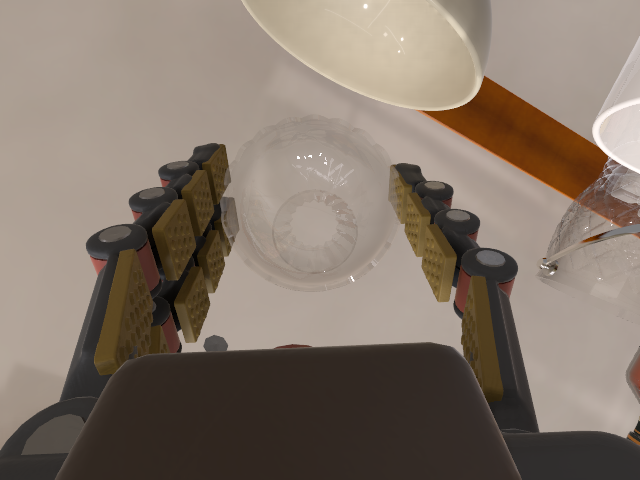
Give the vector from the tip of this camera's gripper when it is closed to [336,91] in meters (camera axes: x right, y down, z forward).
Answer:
(0.023, -0.155, 0.276)

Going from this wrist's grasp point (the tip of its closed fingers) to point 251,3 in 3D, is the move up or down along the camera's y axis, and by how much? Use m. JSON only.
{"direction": "up", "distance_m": 0.129}

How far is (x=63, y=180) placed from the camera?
0.405 metres

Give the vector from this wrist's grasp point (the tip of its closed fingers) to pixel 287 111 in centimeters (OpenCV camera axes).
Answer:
(-3.3, -12.9, 26.9)

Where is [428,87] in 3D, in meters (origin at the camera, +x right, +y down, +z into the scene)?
(0.074, -0.104, 0.263)

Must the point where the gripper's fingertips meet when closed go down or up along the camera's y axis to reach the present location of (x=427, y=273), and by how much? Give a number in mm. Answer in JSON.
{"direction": "down", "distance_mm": 28}

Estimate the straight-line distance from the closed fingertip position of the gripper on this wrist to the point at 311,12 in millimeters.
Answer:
172

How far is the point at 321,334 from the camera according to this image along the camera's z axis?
1.607 feet

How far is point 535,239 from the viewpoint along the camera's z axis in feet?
1.735

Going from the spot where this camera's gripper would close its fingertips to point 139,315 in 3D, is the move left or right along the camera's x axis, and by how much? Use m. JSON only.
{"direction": "left", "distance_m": 0.036}

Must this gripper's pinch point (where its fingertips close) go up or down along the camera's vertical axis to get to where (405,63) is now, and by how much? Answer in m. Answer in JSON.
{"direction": "up", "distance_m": 0.109}

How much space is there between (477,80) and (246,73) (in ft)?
0.975

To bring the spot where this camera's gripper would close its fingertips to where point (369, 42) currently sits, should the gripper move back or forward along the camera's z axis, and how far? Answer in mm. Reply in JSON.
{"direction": "forward", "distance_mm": 111}

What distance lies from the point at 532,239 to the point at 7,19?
2.131 ft

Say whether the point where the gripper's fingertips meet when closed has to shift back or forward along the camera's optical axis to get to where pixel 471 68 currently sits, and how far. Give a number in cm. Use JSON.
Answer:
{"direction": "forward", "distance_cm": 5.4}

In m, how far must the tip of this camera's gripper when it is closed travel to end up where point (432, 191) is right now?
0.051

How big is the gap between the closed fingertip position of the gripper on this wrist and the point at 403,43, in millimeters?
170

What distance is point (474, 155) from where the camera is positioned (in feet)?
1.611

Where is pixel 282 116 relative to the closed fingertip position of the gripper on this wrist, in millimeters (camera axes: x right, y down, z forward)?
(-39, -124, 269)

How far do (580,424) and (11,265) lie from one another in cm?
80.0
